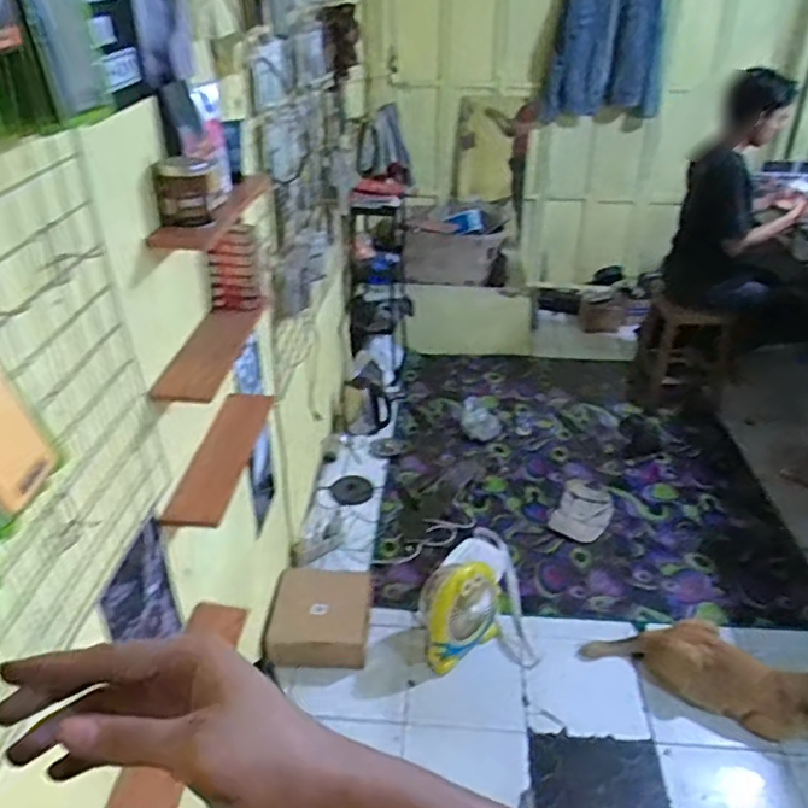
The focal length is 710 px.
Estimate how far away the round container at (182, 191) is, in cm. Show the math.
Endpoints: (181, 157), (181, 226)
True size ≈ 11.3 cm
Apparent size = 226 - 157 = 69 px
Depth = focal length · true size / apparent size = 710 · 11.3 / 69 = 116.3 cm
